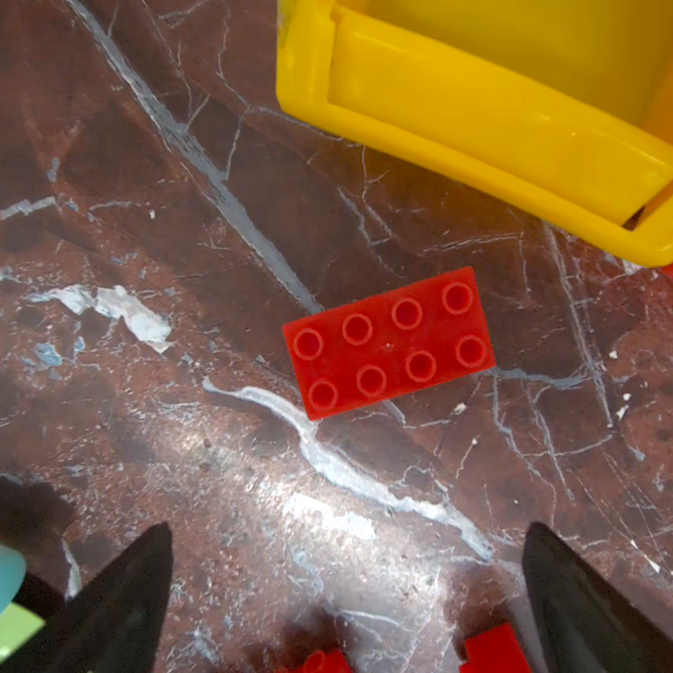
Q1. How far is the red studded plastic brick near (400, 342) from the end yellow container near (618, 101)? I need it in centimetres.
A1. 10.8 centimetres

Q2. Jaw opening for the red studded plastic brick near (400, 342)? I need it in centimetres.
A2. 3.1 centimetres

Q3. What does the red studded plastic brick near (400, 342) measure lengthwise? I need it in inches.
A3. 2.4 inches

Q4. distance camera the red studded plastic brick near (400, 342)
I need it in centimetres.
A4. 12.7 centimetres

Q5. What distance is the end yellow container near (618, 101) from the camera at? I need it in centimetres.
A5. 13.4 centimetres

